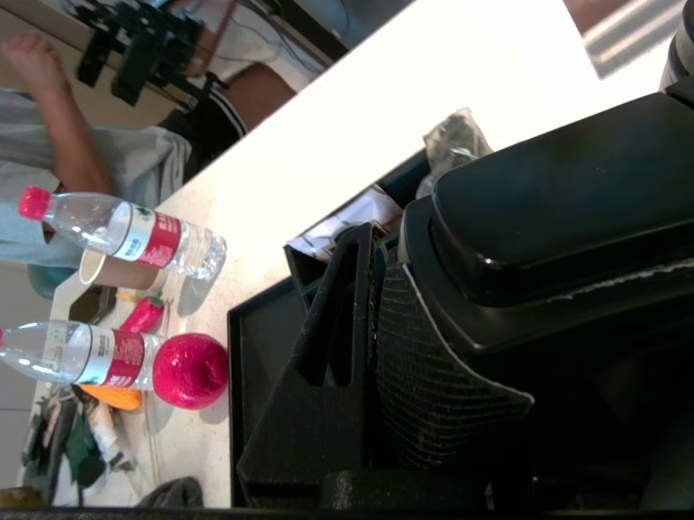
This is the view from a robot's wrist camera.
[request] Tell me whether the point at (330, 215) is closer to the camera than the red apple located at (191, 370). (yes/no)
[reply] yes
